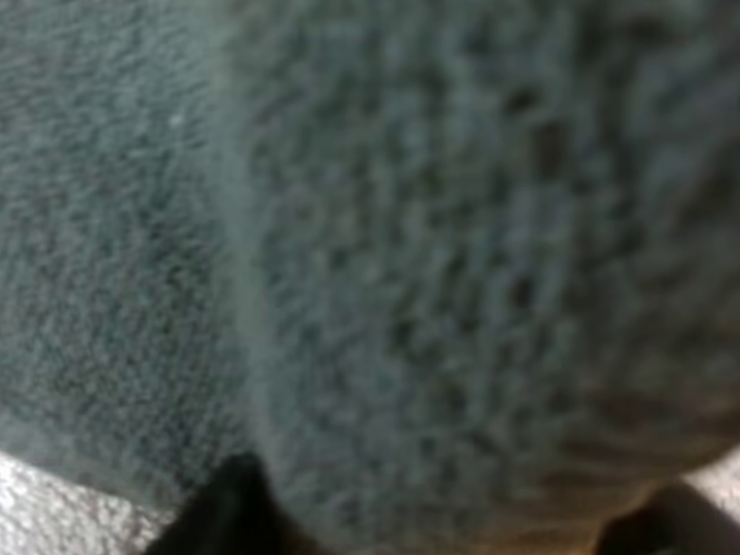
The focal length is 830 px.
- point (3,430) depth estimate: 12 centimetres
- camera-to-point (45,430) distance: 12 centimetres
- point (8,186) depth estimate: 11 centimetres
